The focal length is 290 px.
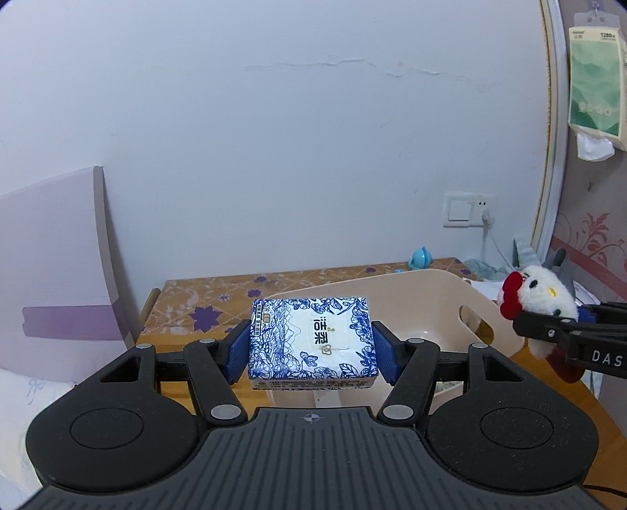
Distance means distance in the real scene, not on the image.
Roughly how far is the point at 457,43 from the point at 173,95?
64.2cm

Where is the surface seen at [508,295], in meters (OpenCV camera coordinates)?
(0.150, 0.030, 0.185)

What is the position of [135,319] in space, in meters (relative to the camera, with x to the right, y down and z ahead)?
(-0.465, 0.166, 0.660)

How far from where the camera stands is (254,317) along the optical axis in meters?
0.143

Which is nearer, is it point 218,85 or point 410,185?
point 218,85

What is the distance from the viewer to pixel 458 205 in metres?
0.668

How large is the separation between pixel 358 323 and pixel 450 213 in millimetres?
641

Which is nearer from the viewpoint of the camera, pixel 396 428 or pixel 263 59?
pixel 396 428

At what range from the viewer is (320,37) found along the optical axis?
465 millimetres

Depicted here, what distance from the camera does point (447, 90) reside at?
542 mm

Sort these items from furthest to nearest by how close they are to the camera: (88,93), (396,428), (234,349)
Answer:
(88,93) > (234,349) > (396,428)

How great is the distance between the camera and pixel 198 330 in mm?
478

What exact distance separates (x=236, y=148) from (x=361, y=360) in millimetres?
518

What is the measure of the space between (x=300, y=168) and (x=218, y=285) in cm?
30.5

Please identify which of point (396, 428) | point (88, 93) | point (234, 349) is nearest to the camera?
point (396, 428)

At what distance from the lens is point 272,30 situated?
44.6 centimetres

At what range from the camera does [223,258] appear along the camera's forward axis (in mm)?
635

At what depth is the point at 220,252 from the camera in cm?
62.8

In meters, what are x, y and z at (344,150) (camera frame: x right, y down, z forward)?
(0.067, -0.219, 0.576)

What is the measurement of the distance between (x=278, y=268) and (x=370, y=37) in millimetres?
555

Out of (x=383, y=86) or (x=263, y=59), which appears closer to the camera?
(x=263, y=59)

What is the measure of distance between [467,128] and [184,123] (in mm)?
636

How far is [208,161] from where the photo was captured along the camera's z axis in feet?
1.776
